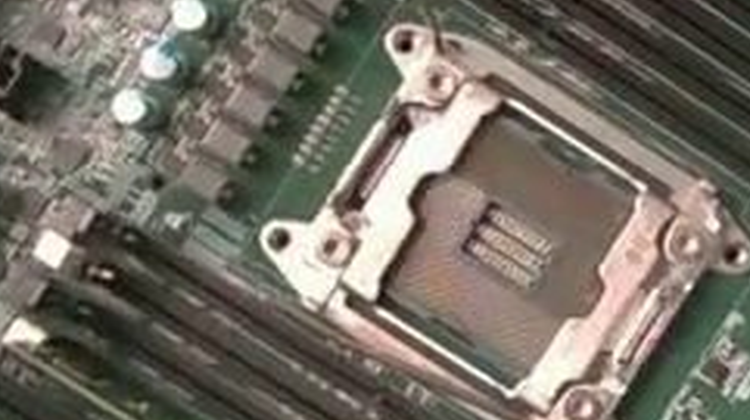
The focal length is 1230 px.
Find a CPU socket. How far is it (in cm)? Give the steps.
Location: (502, 247)
Edges: (358, 155), (659, 343)
Size in the image = sqrt((659 - 358)**2 + (343 - 155)**2) = 355 px
Actual size ~ 8.4 cm
Depth = focal length * actual size / size in the image = 1230 * 8.4 / 355 = 29.1 cm
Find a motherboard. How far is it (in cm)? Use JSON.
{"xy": [371, 365], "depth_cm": 29.7}
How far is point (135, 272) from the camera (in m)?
0.293
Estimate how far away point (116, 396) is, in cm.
29.6
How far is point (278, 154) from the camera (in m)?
0.295
